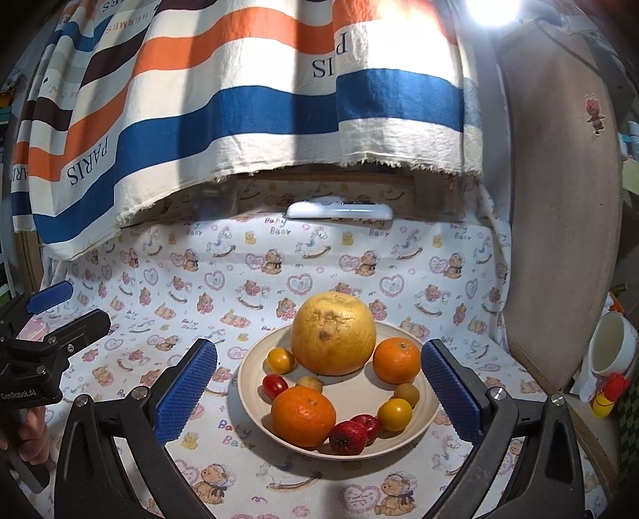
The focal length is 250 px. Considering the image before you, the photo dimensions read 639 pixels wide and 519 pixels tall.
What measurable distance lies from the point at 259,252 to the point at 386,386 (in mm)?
232

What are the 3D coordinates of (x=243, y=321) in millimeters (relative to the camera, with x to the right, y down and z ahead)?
(-112, 76, 340)

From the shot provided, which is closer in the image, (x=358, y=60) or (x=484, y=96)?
(x=358, y=60)

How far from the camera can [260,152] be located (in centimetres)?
25.8

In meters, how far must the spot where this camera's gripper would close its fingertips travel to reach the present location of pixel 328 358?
0.09

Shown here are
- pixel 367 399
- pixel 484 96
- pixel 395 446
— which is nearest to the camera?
pixel 395 446

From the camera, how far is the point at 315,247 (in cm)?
32.4

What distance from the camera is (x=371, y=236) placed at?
0.32m

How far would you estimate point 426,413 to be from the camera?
0.17 metres

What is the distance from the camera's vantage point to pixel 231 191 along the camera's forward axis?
344 millimetres

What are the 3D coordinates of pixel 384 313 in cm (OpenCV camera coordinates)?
(9.3, 6.4, 34.1)

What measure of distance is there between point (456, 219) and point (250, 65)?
35.5 centimetres

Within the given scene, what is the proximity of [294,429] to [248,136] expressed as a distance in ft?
0.93

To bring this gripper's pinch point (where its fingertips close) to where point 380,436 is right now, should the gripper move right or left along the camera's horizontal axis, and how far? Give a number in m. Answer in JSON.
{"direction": "right", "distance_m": 0.047}

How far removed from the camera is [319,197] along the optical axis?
41.4 cm

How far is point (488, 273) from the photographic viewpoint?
321 millimetres

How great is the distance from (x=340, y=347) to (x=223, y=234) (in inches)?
8.86

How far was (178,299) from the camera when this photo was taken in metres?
0.35

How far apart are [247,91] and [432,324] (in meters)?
0.38

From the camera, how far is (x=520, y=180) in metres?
0.26

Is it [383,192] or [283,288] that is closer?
[283,288]

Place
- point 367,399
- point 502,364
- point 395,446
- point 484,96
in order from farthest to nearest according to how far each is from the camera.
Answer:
point 484,96, point 502,364, point 367,399, point 395,446

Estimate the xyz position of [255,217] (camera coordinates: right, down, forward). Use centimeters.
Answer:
(-9.0, -7.2, 32.8)

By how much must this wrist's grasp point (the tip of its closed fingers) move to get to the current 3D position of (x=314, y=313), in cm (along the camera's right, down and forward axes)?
(-0.6, 0.4, 9.0)

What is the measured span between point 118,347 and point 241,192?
0.34 m

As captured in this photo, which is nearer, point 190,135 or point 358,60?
point 358,60

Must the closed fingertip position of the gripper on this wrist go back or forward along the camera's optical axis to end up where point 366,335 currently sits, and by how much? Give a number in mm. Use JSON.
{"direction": "forward", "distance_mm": 87}
